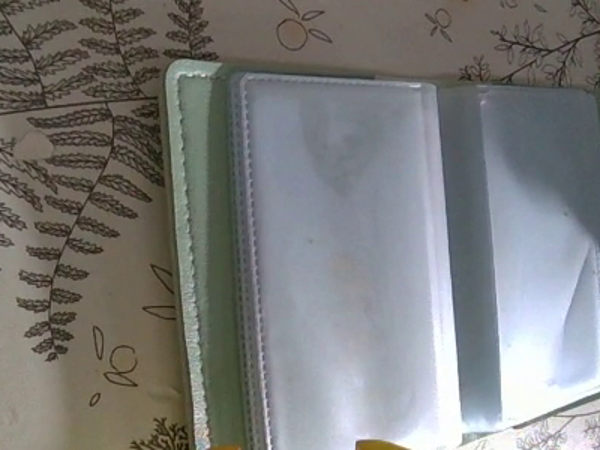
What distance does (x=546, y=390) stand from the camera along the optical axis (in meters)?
0.17

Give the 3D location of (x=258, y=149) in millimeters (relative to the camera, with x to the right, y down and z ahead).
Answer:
(-9, -16, 129)

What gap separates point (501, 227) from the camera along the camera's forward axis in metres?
0.16

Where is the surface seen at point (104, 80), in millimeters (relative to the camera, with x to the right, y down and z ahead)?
(-41, -30, 124)

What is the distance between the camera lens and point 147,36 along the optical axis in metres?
0.13

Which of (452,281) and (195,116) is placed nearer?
(195,116)

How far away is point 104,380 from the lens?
120 mm

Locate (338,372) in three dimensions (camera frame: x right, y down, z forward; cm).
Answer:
(0.9, 3.5, 13.6)

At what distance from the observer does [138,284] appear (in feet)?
0.41

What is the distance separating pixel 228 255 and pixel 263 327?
18 mm

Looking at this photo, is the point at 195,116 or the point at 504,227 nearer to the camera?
the point at 195,116

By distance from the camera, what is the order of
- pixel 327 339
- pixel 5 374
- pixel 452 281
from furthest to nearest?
pixel 452 281
pixel 327 339
pixel 5 374

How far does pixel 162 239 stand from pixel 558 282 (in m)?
0.12

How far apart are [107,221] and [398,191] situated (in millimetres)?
69

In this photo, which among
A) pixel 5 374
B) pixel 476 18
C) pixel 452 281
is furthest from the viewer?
pixel 476 18

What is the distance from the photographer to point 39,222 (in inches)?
4.56

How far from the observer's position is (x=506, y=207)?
0.17 metres

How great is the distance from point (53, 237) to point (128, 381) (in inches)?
1.34

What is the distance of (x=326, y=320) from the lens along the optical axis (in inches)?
5.32

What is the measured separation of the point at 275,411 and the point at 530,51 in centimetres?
14.1

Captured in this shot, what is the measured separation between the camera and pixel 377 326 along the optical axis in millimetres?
142

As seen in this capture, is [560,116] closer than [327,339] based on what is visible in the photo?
No

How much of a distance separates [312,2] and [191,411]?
0.10 metres
